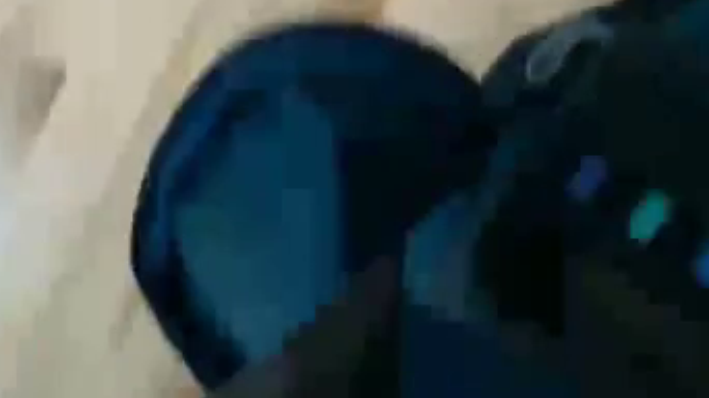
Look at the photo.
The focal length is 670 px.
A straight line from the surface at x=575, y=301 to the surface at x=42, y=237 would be 11 inches long.
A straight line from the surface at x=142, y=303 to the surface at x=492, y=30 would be 8 inches long.
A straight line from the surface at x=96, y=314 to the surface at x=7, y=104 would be 5 inches long.
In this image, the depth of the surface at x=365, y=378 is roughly 3 inches.
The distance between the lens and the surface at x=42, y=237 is 13 inches.
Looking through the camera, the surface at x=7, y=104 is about 14 inches away.
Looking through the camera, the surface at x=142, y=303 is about 12 inches away.
